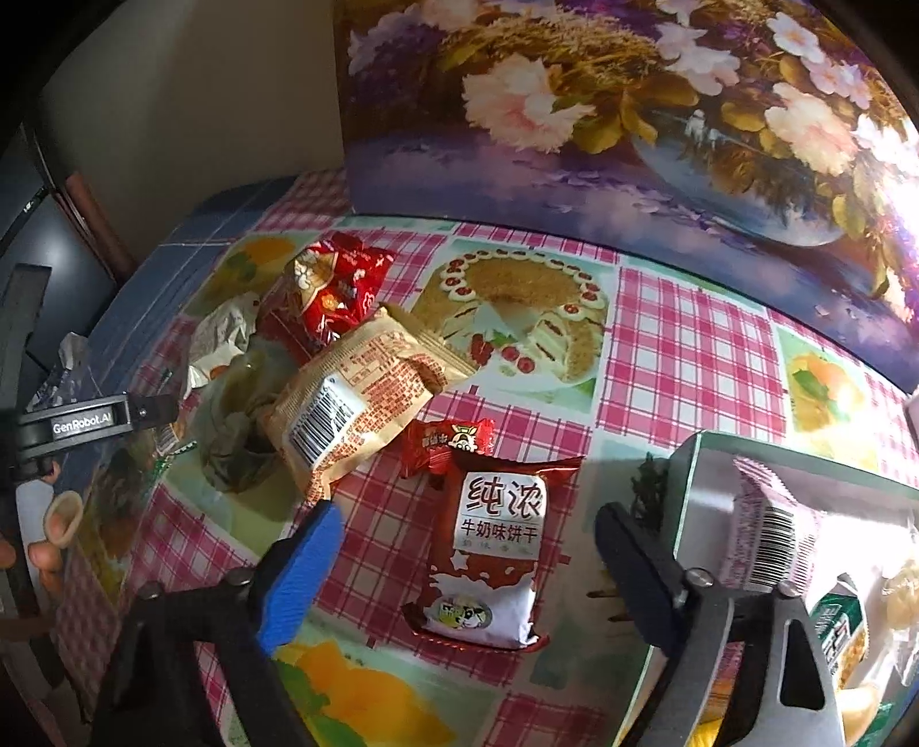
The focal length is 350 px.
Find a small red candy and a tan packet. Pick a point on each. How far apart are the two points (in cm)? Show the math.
Small red candy: pixel (448, 442), depth ≈ 14.8 cm
Tan packet: pixel (356, 402), depth ≈ 14.5 cm
Gap in the image plane ≈ 4.3 cm
Depth gap = 14.8 − 14.5 = 0.3 cm
Straight-line distance = √(gap in the image plane² + depth gap²) = √(4.3² + 0.3²) = 4.3 cm
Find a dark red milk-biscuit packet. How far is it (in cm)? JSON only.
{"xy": [489, 551], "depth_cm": 11.7}
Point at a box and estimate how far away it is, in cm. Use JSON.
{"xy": [686, 493], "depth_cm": 10.8}
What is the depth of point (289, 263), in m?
0.18
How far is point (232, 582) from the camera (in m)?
0.06
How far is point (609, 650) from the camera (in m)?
0.11
